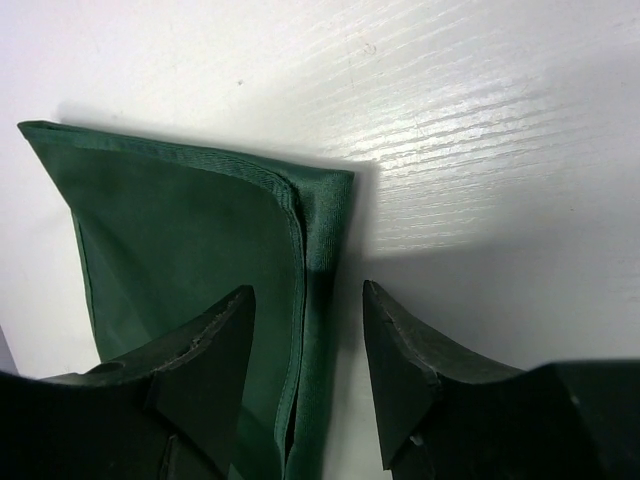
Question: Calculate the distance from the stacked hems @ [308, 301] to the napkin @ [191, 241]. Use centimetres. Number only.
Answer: 7.6

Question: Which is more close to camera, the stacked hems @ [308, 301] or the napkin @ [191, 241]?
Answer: stacked hems

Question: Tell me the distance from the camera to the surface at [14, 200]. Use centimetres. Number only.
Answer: 37.9

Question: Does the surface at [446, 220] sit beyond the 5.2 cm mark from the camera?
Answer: yep

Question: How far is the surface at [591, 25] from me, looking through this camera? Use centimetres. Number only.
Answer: 9.3

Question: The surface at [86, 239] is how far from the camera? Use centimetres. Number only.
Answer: 27.8

